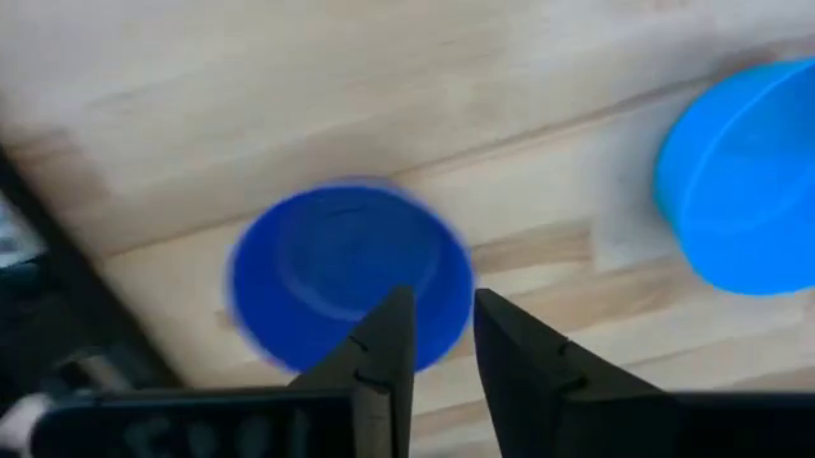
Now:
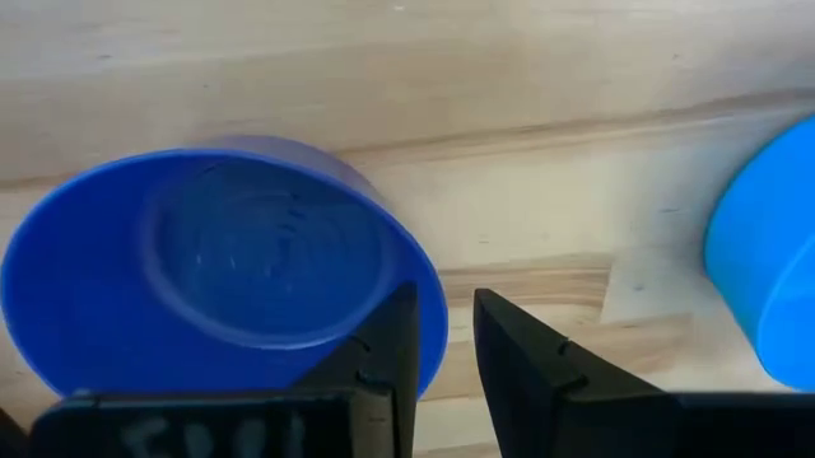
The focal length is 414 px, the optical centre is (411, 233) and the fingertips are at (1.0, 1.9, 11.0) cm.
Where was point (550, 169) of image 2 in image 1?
[530, 164]
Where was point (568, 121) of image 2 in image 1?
[535, 129]
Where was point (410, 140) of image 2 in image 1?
[436, 159]
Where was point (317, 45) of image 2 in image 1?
[367, 114]
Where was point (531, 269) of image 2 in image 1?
[533, 237]
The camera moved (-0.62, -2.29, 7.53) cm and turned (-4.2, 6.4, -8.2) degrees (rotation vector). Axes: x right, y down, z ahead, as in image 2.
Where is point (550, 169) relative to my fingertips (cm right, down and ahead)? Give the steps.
Same point in image 1: (530, 164)
Lens distortion: small
Without the rotation = (530, 164) rotated by (4.2, -6.4, 8.2) degrees = (493, 149)
Disparity in x = 493 - 550 = -57 px
Pixels from centre = 493 - 411 = 82 px
Depth = (focal length * move right - pixels from centre * move ahead) / disparity = (414 * (-0.62) - 82 * 7.53) / (-57) = (-256.68 - 617.46) / (-57) = -874.14 / (-57) = 15.3 cm
Right of the camera = (x - centre x) * depth / focal length = (550 - 411) * 15.3 / 414 = 5.1 cm
Down from the camera = (y - centre y) * depth / focal length = (169 - 233) * 15.3 / 414 = -2.4 cm
Offset = (right, down, depth) - fingertips = (5.1, -2.4, 15.3) - (1.0, 1.9, 11.0) = (4.1, -4.3, 4.3) cm
Between the fingers? no
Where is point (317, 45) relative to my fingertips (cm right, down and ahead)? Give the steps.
Same point in image 1: (367, 114)
Lens distortion: small
Without the rotation = (367, 114) rotated by (4.2, -6.4, 8.2) degrees = (338, 69)
Disparity in y = 69 - 45 = 24 px
Pixels from centre = 69 - 233 = -164 px
Depth = (focal length * move down - pixels from centre * move ahead) / disparity = (414 * (-2.29) - (-164) * 7.53) / 24 = (-948.06 - (-1234.92)) / 24 = 286.86 / 24 = 12.0 cm
Right of the camera = (x - centre x) * depth / focal length = (317 - 411) * 12.0 / 414 = -2.7 cm
Down from the camera = (y - centre y) * depth / focal length = (45 - 233) * 12.0 / 414 = -5.4 cm
Offset = (right, down, depth) - fingertips = (-2.7, -5.4, 12.0) - (1.0, 1.9, 11.0) = (-3.7, -7.3, 1.0) cm
Between the fingers? no
